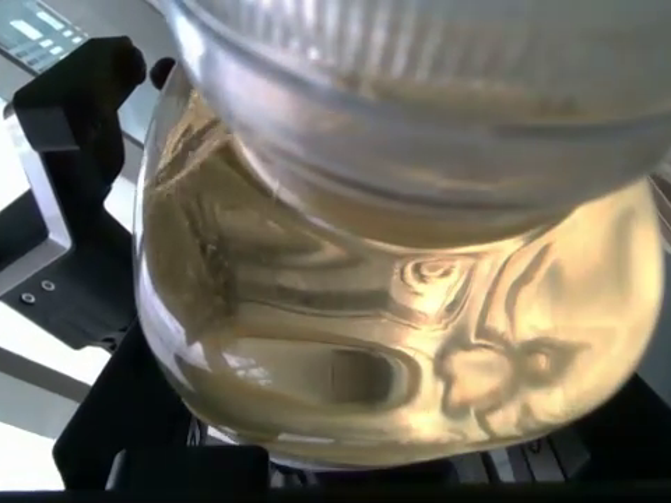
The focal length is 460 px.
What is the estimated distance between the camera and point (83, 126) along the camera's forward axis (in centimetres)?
20.3

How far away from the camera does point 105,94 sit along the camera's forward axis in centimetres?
22.2

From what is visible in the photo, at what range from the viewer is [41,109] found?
188mm

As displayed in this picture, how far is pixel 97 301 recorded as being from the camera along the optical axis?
0.944 feet

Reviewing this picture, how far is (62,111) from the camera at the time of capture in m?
0.189

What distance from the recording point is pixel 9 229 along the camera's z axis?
0.880 ft

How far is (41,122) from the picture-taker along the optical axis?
0.622ft

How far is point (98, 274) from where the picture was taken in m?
0.279
